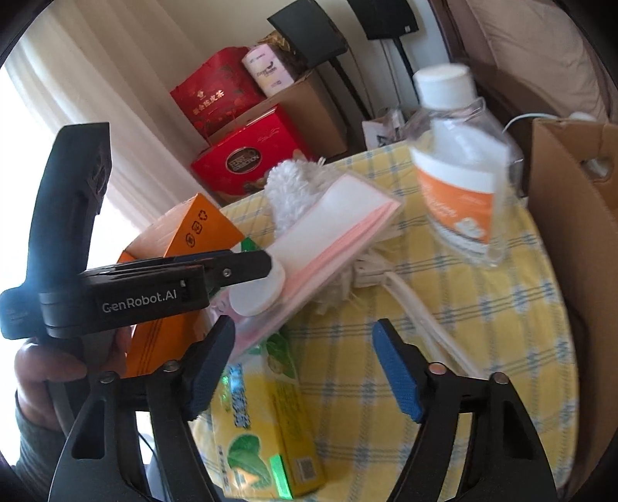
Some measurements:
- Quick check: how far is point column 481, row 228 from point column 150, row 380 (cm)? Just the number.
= 17.4
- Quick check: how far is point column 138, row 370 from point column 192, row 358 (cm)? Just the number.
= 13.4
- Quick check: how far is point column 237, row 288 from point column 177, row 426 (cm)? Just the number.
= 11.9
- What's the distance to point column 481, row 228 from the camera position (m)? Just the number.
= 0.110
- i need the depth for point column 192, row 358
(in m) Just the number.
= 0.077
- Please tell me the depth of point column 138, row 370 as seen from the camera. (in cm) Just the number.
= 14.9
